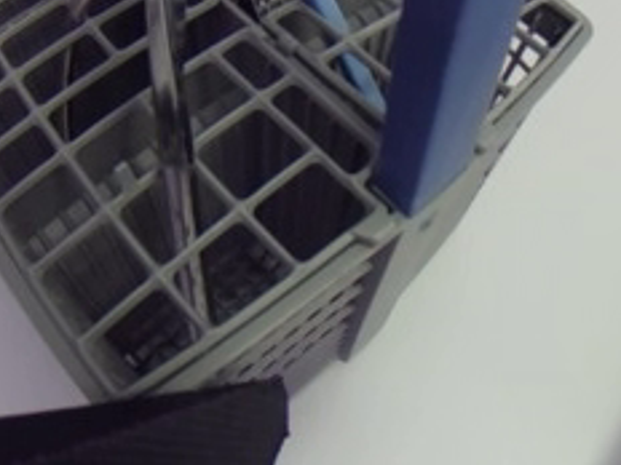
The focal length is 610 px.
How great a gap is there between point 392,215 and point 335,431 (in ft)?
0.386

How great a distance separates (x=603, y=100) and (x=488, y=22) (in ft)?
0.811

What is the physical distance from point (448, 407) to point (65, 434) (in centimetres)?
17.9

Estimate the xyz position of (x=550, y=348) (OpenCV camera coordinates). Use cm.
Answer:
(9.5, 4.7, 22.7)

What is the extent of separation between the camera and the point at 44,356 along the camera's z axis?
0.219 m

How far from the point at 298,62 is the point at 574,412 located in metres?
0.171

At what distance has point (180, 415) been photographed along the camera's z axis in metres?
0.076

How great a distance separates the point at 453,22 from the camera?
0.078 m

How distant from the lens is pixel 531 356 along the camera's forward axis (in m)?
0.225

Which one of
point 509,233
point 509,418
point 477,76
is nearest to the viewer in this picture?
point 477,76

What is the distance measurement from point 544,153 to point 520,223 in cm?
4.2

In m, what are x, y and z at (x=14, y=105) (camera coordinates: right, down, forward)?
(-0.073, -0.029, 0.133)

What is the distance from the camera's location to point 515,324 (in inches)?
9.10

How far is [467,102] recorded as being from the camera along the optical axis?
3.90 inches

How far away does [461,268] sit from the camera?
24.2cm

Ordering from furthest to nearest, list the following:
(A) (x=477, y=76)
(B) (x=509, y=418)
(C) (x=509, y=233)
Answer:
(C) (x=509, y=233) → (B) (x=509, y=418) → (A) (x=477, y=76)

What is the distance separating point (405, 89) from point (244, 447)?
0.207 feet

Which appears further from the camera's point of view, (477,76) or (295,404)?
(295,404)

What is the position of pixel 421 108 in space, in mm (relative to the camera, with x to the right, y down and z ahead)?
(17, -20, 96)

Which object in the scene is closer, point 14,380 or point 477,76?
point 477,76

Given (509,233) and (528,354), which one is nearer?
(528,354)

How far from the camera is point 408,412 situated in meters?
0.215

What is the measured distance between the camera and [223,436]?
0.283ft
